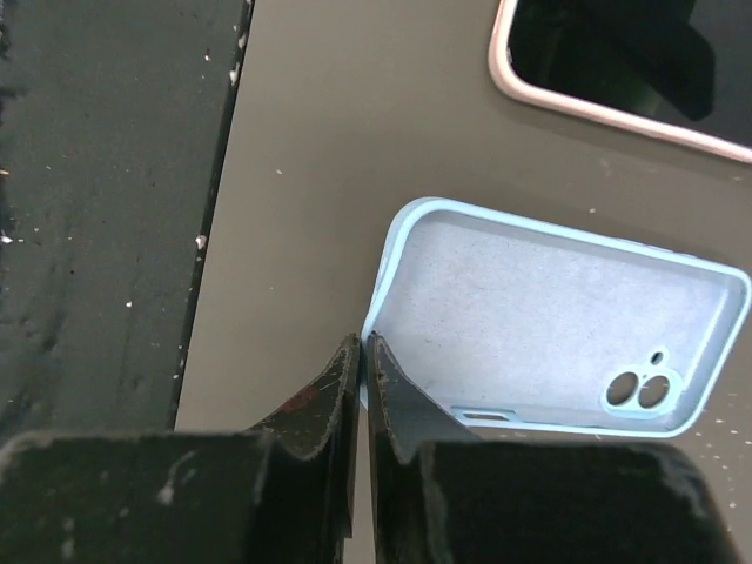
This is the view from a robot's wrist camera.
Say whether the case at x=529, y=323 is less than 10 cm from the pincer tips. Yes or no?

Yes

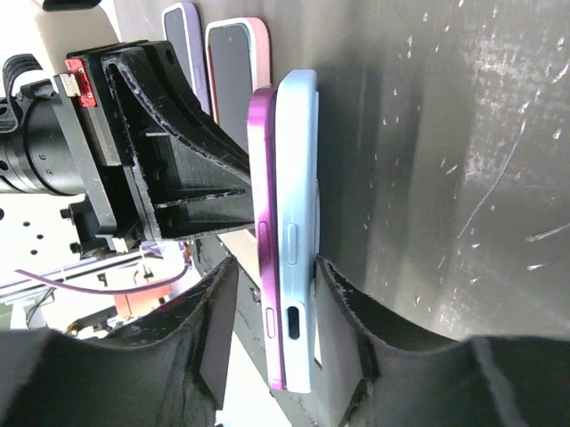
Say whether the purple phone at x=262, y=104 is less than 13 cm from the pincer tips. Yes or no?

Yes

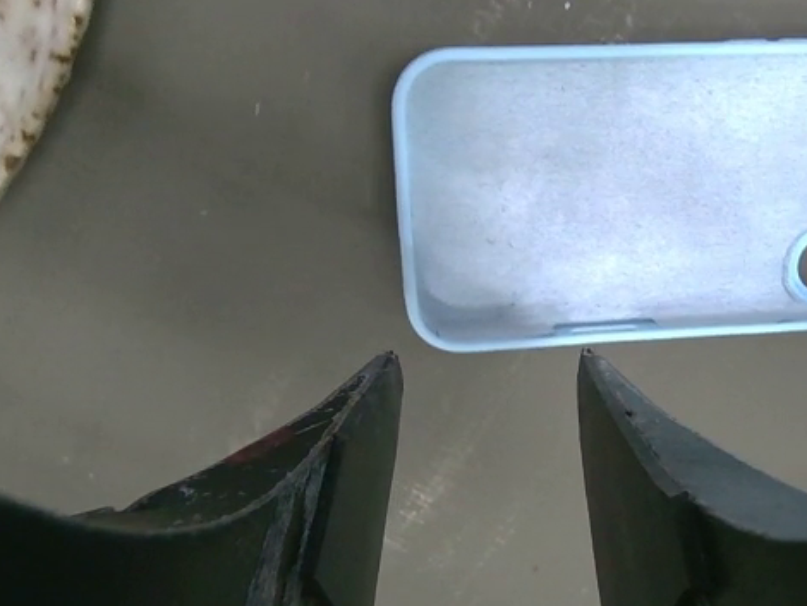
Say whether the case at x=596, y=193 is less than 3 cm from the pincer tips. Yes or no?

No

